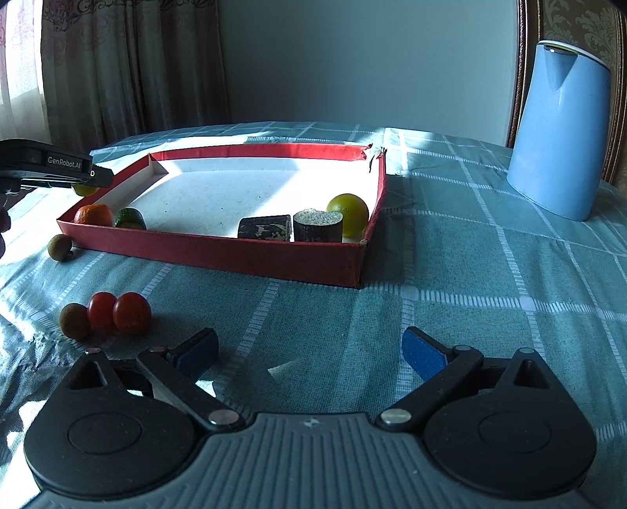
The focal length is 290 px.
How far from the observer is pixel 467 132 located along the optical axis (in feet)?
2.80

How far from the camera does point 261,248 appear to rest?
181 mm

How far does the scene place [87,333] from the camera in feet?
0.49

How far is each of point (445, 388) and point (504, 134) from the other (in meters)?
1.01

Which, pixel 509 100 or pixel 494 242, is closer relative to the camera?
pixel 494 242

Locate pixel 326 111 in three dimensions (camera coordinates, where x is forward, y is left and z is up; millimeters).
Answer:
(1076, -69, 602)

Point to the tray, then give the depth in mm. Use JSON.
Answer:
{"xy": [220, 252], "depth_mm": 191}

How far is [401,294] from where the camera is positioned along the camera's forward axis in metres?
0.18

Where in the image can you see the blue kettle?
[556, 134]

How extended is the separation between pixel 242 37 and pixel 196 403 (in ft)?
4.68

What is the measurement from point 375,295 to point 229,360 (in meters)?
0.10

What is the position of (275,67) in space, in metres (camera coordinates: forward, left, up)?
(1.047, 0.145, 0.818)

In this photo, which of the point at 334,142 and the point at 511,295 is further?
the point at 334,142

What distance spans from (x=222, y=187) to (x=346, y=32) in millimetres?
961

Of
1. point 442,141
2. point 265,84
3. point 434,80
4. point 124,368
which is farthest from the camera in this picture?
point 265,84

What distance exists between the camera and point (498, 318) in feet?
0.52

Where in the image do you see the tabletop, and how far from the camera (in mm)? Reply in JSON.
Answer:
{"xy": [470, 273], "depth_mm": 194}

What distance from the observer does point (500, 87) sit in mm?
691

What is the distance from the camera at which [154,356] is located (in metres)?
0.08

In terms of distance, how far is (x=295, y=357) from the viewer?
0.493ft
